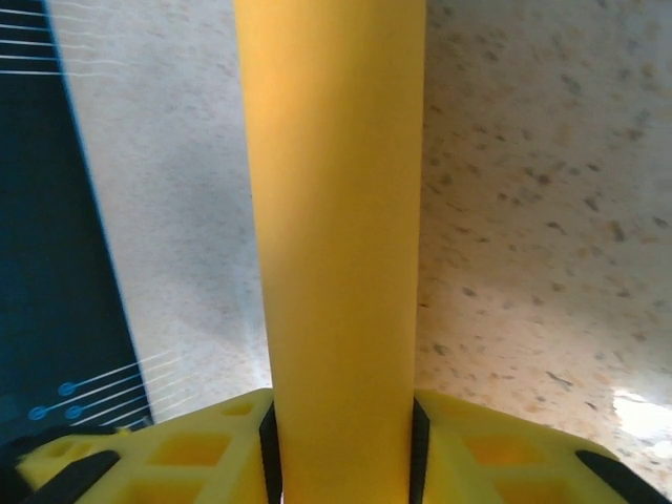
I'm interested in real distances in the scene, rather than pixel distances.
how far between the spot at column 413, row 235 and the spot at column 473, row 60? 2.8 inches
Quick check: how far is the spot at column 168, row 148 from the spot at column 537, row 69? 10.4 inches
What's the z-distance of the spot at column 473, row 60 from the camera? 4.3 inches
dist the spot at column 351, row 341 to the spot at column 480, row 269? 2.8 inches
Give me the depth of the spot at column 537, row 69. 3.8 inches
